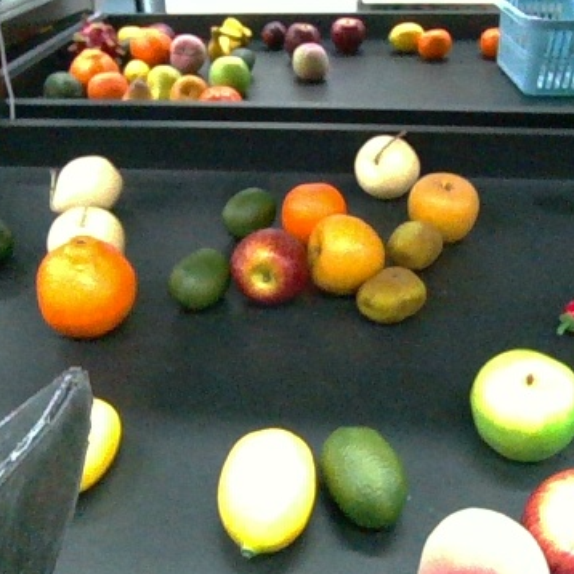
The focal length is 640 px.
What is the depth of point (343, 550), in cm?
44.5
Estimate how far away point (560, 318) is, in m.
0.669
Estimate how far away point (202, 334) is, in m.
0.660
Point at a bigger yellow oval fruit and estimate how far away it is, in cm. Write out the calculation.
Pixel: (265, 489)
Opposite edges: (266, 428), (266, 553)
Apparent span = 553 - 428 = 125 px
Actual span ≈ 8.9 cm
Depth = focal length × actual span / apparent span = 640 × 8.9 / 125 = 45.6 cm
